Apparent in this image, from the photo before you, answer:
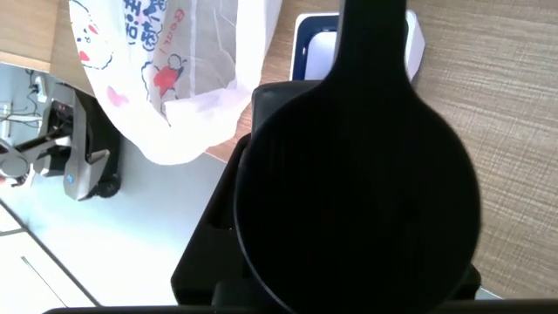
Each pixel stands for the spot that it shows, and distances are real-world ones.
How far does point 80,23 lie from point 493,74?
39.0cm

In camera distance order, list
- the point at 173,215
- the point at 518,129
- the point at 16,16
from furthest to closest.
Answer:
1. the point at 173,215
2. the point at 16,16
3. the point at 518,129

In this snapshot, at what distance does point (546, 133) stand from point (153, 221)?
1.540 meters

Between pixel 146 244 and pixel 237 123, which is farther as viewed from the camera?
pixel 146 244

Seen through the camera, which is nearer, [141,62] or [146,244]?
[141,62]

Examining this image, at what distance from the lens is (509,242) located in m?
0.224

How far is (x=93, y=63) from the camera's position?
0.294 m

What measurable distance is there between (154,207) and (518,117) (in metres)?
1.489

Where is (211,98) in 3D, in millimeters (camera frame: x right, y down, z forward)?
(-79, -66, 335)

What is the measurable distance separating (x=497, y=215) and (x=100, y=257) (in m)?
2.063

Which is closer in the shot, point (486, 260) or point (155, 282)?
point (486, 260)

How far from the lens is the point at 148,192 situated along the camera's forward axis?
1.448 m

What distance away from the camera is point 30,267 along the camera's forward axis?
215.0 cm

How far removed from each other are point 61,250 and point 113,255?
27.20 inches

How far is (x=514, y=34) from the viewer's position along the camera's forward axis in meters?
0.217

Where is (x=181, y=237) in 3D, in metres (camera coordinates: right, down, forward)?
(-0.461, 0.394, 1.353)

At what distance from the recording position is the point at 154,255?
146.4 cm

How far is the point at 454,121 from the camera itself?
24.1 cm

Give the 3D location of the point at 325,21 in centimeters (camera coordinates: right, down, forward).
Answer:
(4.3, -12.1, 25.7)

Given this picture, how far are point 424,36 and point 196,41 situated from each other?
10.84 inches

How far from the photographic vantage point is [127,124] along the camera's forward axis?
31.6 centimetres

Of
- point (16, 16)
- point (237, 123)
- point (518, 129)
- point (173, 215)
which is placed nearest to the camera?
point (518, 129)

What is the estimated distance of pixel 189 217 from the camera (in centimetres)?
131.2
